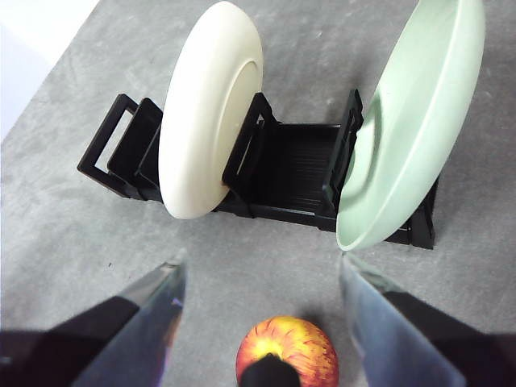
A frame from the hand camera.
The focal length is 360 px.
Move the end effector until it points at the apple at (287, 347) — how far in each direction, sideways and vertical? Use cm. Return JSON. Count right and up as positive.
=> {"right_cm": 1.6, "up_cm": -12.0}
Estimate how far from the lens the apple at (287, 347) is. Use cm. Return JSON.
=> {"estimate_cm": 25.4}
